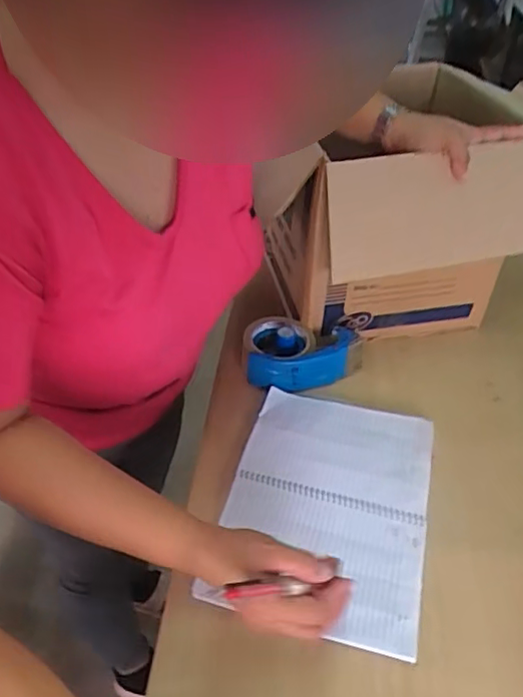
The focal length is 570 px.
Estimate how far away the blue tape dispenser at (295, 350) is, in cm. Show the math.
Endpoints: (244, 347), (360, 363)
Real size ≈ 15.8 cm
Apparent size = √((360 − 244)² + (363 − 347)²) = 117 px
Distance = focal length × real size ÷ apparent size = 570 × 15.8 ÷ 117 = 77.0 cm
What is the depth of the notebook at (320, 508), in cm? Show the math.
Endpoints: (325, 399), (327, 638)
Real size ≈ 26.6 cm
Apparent size = √((327 − 325)² + (638 − 399)²) = 239 px
Distance = focal length × real size ÷ apparent size = 570 × 26.6 ÷ 239 = 63.4 cm
